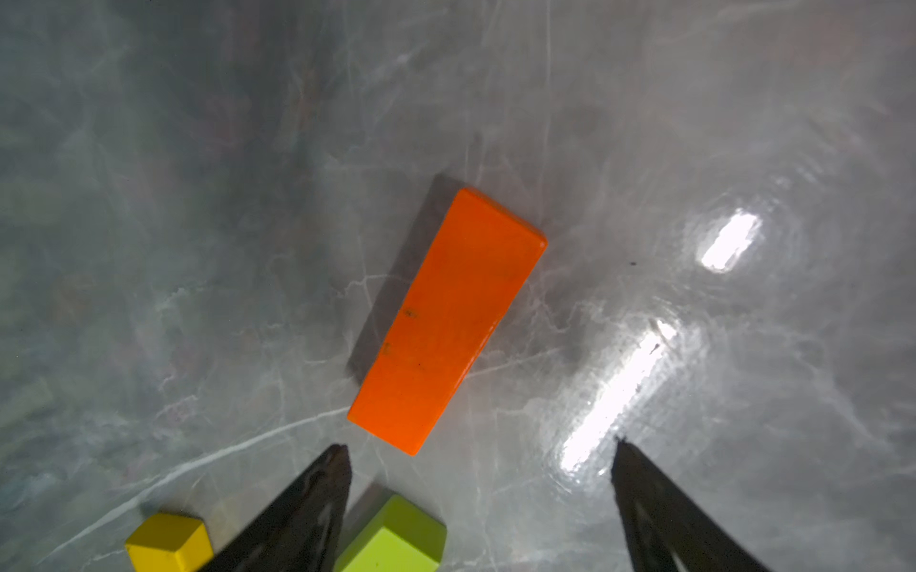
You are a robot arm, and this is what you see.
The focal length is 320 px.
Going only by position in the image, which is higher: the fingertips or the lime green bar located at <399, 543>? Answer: The fingertips.
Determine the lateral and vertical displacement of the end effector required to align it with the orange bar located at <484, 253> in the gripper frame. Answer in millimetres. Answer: Right: 4 millimetres / up: 51 millimetres.
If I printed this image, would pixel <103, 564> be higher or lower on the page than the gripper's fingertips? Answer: Lower.
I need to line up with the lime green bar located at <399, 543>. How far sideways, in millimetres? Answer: Left: 31 millimetres.
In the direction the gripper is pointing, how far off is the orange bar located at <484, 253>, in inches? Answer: Approximately 1.1 inches.
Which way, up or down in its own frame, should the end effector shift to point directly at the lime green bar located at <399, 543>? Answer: Down.
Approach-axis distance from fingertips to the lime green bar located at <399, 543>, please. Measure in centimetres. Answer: Approximately 1.2 centimetres.
